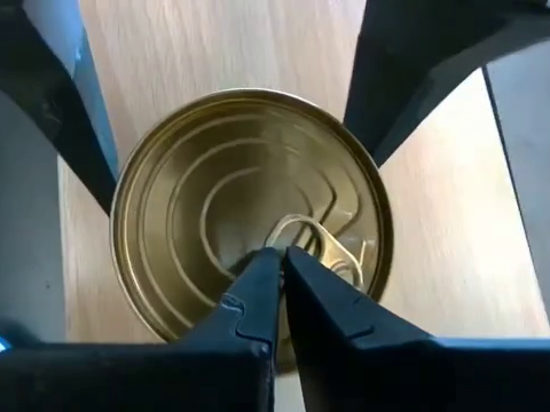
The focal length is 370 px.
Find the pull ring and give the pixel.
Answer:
(317, 243)

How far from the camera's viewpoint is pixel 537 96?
1.55m

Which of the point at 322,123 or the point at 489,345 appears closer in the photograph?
the point at 489,345

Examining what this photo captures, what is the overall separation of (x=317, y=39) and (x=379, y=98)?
0.204ft

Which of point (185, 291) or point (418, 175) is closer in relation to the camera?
point (185, 291)

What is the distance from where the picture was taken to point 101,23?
0.13 metres

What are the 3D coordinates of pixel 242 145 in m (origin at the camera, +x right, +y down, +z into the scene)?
(-0.009, -0.016, 0.101)

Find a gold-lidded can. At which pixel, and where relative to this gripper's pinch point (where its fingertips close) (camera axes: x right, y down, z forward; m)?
[251,218], offset (-0.011, -0.016, -0.010)

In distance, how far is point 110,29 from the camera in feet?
0.44

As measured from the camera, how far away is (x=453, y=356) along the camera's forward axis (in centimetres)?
3.6

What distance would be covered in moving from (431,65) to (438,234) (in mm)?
83

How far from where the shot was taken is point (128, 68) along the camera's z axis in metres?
0.13

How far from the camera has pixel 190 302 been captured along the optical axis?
0.09 meters

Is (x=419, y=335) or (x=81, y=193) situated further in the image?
(x=81, y=193)

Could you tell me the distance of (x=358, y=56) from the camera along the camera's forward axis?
123 millimetres

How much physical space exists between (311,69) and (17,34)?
112 millimetres

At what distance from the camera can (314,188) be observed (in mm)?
102

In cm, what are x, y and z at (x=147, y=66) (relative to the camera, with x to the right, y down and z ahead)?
(-4.8, -5.2, 13.6)
